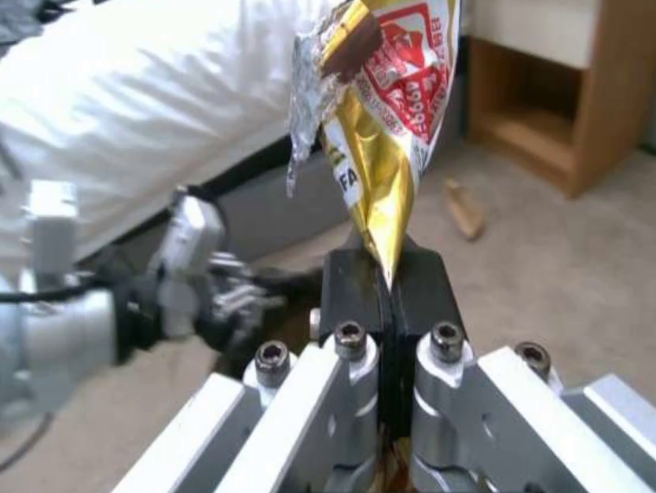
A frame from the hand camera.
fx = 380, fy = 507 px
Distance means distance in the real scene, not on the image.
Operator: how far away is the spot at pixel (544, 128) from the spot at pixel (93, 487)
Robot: ~141.0 cm
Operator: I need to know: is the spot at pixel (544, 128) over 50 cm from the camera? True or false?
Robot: True
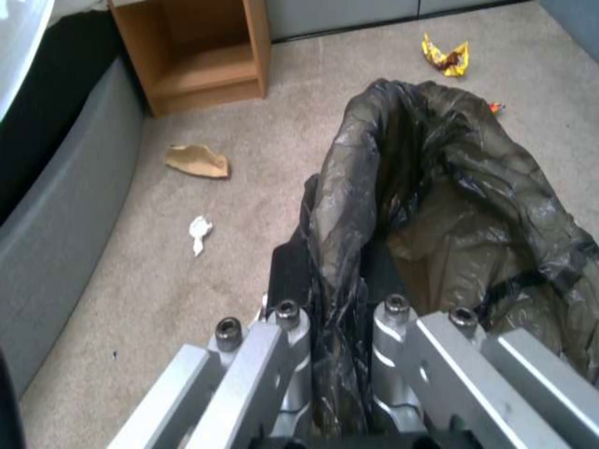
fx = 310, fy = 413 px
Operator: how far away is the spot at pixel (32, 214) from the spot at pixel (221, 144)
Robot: ~46.9 cm
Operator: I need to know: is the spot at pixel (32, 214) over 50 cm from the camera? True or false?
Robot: True
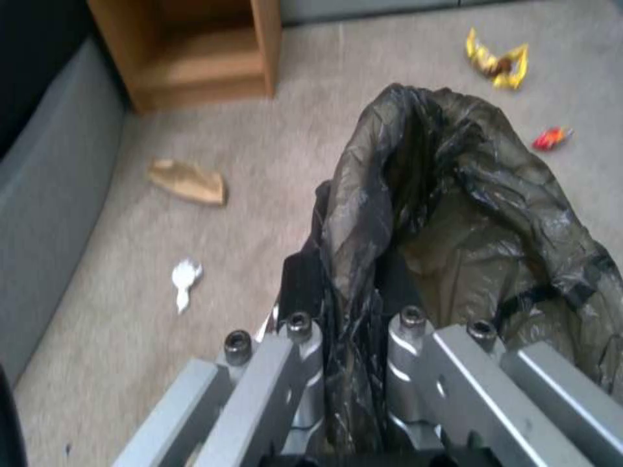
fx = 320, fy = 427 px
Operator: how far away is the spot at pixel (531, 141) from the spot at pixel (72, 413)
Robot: ~96.2 cm
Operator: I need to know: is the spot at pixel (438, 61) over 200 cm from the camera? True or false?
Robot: False
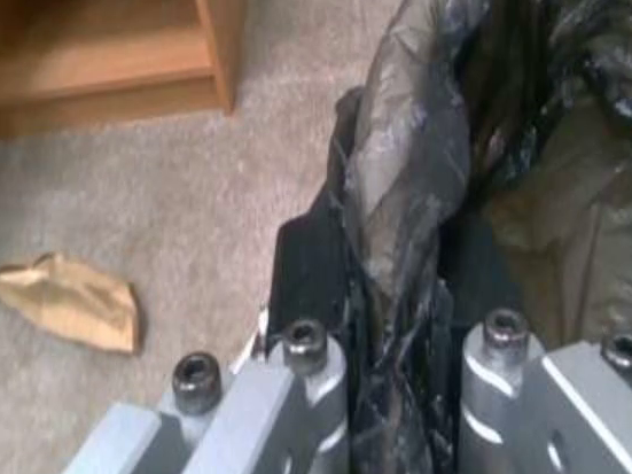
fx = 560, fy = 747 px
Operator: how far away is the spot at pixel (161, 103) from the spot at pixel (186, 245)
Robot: ~21.2 cm
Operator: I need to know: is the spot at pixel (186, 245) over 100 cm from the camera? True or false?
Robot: False
